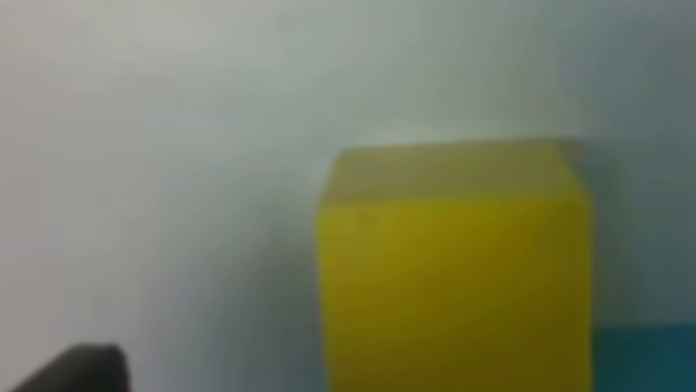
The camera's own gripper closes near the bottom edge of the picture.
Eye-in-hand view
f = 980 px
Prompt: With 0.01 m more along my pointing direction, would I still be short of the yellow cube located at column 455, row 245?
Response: yes

